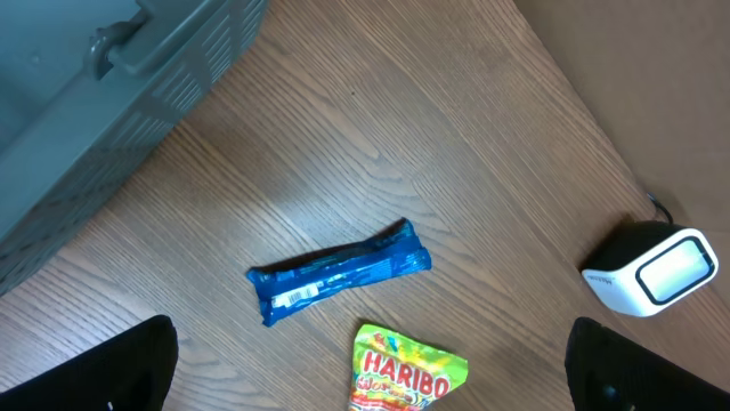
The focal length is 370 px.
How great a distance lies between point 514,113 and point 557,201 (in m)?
0.134

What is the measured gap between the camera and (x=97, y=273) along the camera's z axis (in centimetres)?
35.6

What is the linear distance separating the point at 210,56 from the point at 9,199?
136 millimetres

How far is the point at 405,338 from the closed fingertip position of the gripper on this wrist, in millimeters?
379

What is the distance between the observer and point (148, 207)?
36.3 centimetres

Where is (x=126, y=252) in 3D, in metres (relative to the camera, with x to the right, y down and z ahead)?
(-0.237, 0.046, 0.361)

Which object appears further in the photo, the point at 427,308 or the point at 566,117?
the point at 566,117

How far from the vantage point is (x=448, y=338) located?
1.544 ft

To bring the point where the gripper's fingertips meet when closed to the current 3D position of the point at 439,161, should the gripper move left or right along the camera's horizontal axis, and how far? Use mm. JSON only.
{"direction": "right", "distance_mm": 88}

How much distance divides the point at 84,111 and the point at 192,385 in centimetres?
33.3

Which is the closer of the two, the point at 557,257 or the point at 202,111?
the point at 202,111

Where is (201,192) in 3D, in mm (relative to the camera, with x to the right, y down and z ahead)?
(-168, -14, 375)

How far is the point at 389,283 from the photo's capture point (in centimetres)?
44.1

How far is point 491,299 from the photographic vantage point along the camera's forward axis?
0.482 meters

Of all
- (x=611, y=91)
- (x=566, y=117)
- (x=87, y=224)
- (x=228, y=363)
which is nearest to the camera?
(x=87, y=224)

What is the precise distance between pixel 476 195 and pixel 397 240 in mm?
122

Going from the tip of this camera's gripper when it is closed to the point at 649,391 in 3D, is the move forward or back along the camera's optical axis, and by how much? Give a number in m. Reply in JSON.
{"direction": "back", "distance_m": 0.031}

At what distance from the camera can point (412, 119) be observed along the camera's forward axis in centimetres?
42.9

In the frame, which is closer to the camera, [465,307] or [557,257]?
[465,307]

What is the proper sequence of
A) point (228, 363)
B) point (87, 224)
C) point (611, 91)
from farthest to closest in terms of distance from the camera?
point (611, 91) → point (228, 363) → point (87, 224)

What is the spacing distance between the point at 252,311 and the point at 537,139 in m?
0.407

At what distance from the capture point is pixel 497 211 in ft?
1.550

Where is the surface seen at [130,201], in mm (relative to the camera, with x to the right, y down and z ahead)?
(-230, -5, 358)

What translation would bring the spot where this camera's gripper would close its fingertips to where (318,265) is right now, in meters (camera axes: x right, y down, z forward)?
(-0.050, 0.029, 0.298)

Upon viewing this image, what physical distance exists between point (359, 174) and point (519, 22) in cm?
27.8

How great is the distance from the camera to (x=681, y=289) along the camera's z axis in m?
0.467

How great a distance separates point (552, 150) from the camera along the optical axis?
48.7 cm
